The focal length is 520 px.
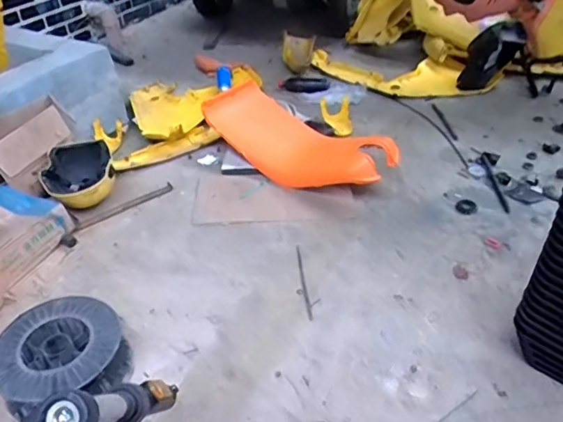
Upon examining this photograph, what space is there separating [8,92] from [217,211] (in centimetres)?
68.8

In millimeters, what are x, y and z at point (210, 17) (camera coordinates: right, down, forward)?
(-311, -842, 2257)

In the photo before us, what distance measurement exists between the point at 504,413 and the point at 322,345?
38.4cm

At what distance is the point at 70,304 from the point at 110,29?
1.471m

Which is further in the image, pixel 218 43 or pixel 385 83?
pixel 218 43

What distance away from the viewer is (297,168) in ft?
4.989

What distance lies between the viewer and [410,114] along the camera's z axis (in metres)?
1.615

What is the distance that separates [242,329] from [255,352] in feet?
0.226

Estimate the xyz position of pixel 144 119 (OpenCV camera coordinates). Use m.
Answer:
(-0.477, -0.319, 1.807)

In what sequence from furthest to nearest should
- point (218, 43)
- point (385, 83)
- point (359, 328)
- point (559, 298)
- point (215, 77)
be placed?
point (218, 43)
point (215, 77)
point (385, 83)
point (359, 328)
point (559, 298)

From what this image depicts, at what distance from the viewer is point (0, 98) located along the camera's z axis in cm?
148.3

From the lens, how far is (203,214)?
150.6cm

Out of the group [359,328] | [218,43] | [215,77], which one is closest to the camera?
[359,328]

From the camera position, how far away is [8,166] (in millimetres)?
1449

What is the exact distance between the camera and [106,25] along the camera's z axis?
219.8 cm

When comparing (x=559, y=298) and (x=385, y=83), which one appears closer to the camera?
(x=559, y=298)

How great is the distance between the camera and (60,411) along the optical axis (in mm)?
388

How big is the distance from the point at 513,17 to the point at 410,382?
96.1cm

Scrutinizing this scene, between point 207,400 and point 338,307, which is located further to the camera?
point 338,307

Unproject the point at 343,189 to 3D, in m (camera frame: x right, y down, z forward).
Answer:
(0.175, -0.060, 1.469)

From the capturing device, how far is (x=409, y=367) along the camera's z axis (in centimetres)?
110.3

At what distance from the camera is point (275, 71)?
191.6 centimetres

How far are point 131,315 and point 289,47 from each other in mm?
1121
